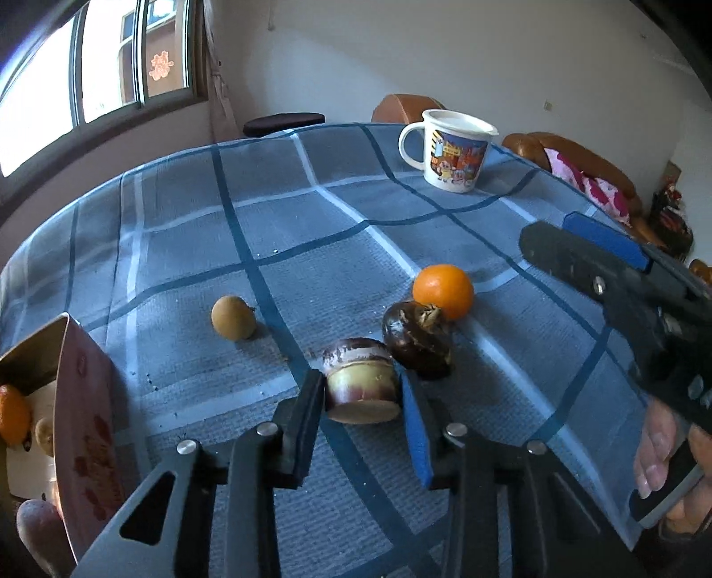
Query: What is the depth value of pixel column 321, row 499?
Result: around 9.7 cm
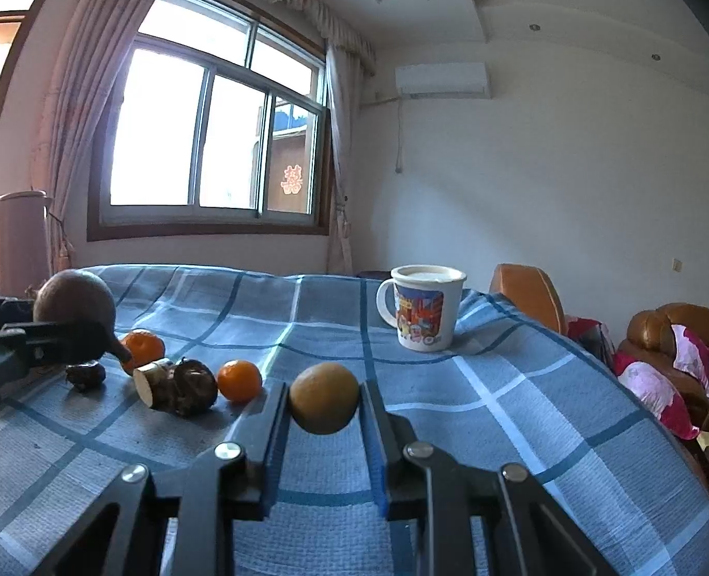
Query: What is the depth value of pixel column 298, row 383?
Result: around 11.0 cm
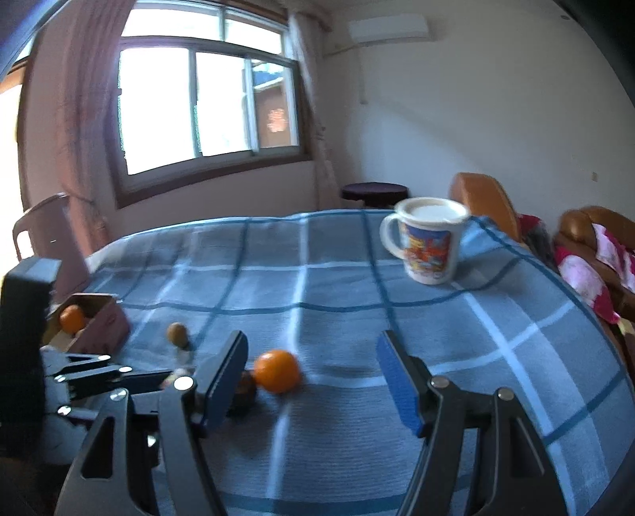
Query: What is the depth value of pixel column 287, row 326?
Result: around 24.6 cm
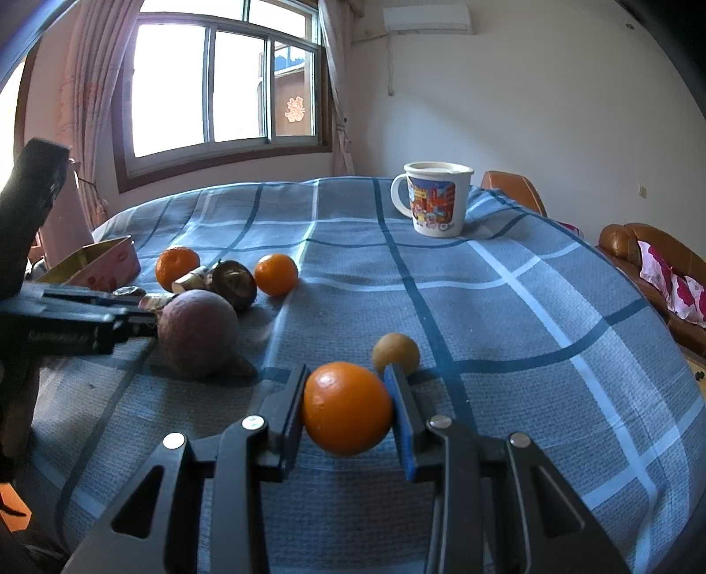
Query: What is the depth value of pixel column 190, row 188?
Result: around 122.1 cm
